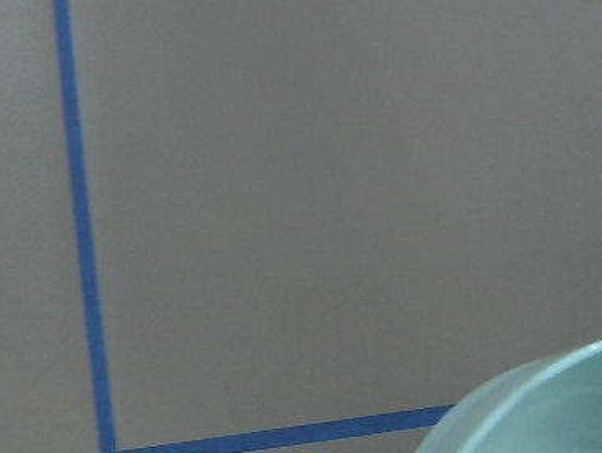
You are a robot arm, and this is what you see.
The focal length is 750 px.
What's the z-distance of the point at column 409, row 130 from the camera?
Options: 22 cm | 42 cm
42 cm
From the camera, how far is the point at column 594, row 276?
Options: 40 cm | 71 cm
40 cm
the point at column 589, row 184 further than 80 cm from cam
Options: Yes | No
No
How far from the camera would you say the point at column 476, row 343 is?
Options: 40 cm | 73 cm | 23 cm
40 cm
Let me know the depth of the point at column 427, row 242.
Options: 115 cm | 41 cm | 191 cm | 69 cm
41 cm
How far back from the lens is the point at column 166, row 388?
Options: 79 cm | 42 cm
42 cm
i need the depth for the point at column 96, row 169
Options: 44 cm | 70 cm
44 cm
